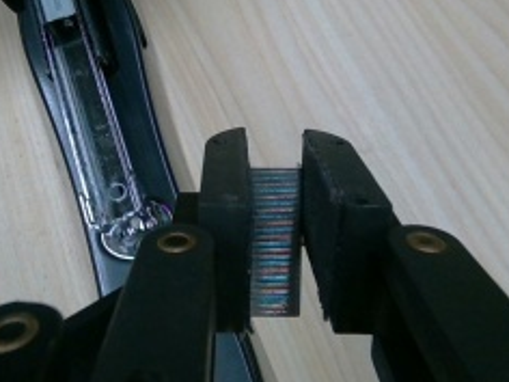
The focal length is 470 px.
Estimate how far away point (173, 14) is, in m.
0.228
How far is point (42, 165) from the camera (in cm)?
20.6
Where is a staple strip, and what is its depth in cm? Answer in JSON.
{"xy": [274, 240], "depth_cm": 9.5}
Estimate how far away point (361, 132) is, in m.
0.205
